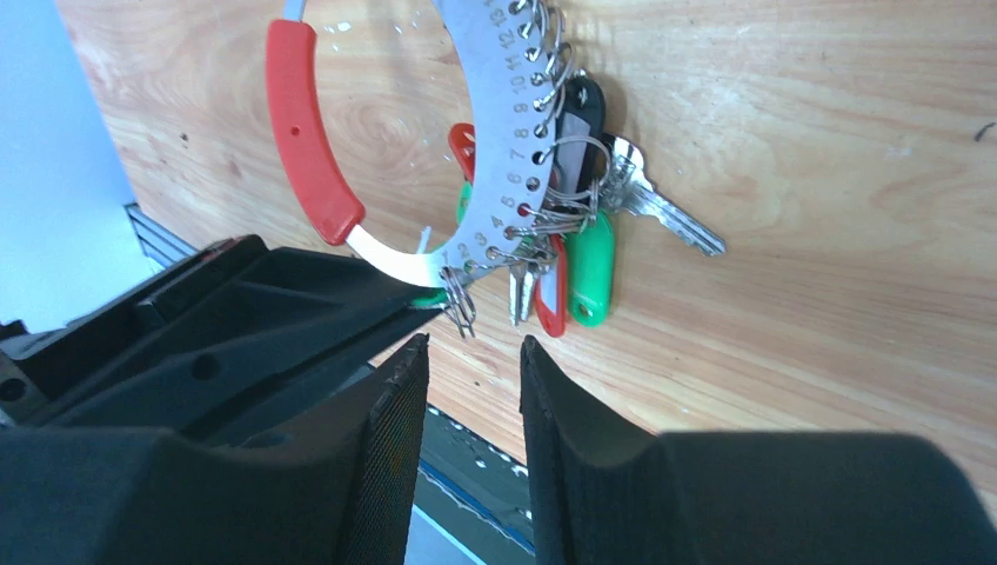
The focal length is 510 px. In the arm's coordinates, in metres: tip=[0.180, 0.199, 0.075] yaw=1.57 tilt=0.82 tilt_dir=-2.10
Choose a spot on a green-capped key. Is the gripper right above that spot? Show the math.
Green-capped key: pixel (590, 246)
Where the gripper would land: (580, 281)
Error right in the image ≈ 0.003 m
Error up in the image ≈ 0.014 m
Image right, in the arm's axes = (cos(yaw), sin(yaw)) = (cos(1.57), sin(1.57)) = (0.001, 1.000)
Image up, in the arm's axes = (-sin(yaw), cos(yaw)) = (-1.000, 0.001)
Move = error right * image right + error up * image up = 0.003 * (0.001, 1.000) + 0.014 * (-1.000, 0.001) = (-0.014, 0.003) m
Target = tip + move = (0.180, 0.199) + (-0.014, 0.003) = (0.166, 0.202) m
Distance to move = sqrt((-0.014)^2 + 0.003^2) = 0.014 m
Lined up (within 0.02 m)? 0.014 < 0.02, so yes
